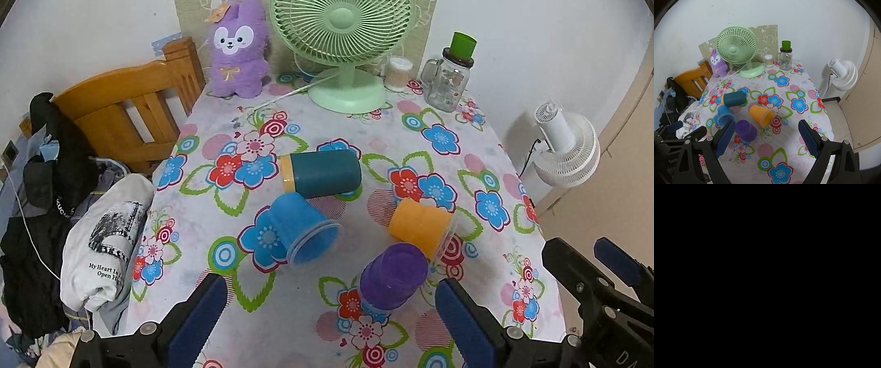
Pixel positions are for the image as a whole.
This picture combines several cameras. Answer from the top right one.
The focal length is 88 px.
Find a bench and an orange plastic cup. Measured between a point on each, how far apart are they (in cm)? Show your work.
Bench: pixel (796, 141), depth ≈ 28.0 cm
Orange plastic cup: pixel (761, 114), depth ≈ 29.4 cm
Gap in the image plane ≈ 16.4 cm
Depth gap = 29.4 − 28.0 = 1.4 cm
Distance = √(gap in the image plane² + depth gap²) = √(16.4² + 1.4²) = 16.5 cm
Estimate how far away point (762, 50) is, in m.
0.570
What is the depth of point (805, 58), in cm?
62.1
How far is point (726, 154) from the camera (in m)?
0.263
